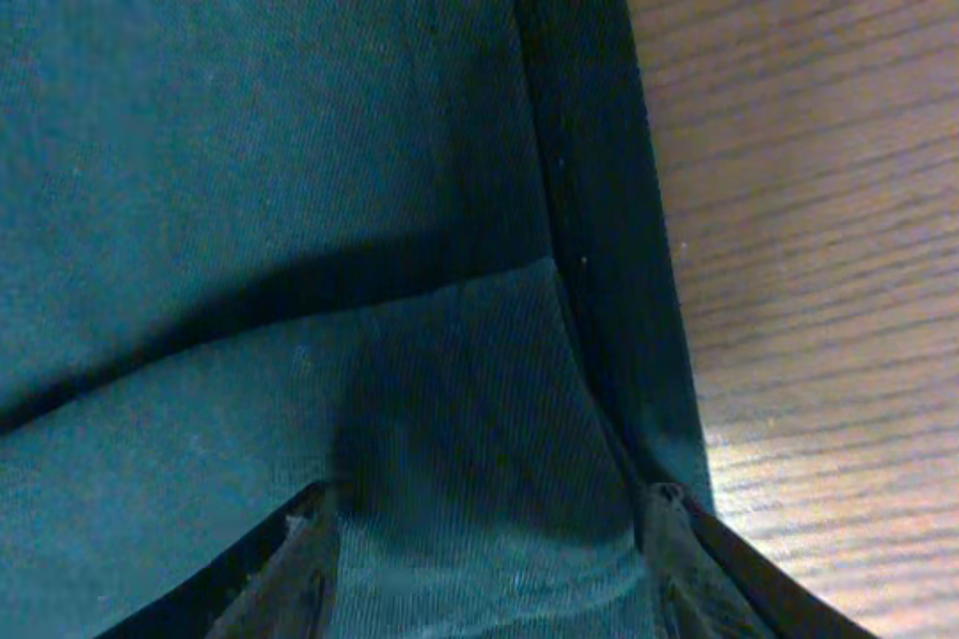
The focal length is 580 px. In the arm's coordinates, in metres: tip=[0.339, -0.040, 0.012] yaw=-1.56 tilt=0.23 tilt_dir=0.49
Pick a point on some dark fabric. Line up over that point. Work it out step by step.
Dark fabric: at (224, 167)
Where the gripper would land: (494, 500)
Offset right in the picture ≈ -0.052 m
Offset up in the picture ≈ 0.059 m
Picture right, in the arm's axes = (cos(yaw), sin(yaw)) = (cos(-1.56), sin(-1.56)) = (0.011, -1.000)
Picture up, in the arm's axes = (-sin(yaw), cos(yaw)) = (1.000, 0.011)
Move = offset right × picture right + offset up × picture up = -0.052 × (0.011, -1.000) + 0.059 × (1.000, 0.011) = (0.058, 0.053) m
Goal = tip + move = (0.339, -0.040) + (0.058, 0.053) = (0.397, 0.013) m
Length of the move = √(0.058² + 0.053²) = 0.079 m
Lined up already (within 0.02 m)? 0.079 ≥ 0.02, so no
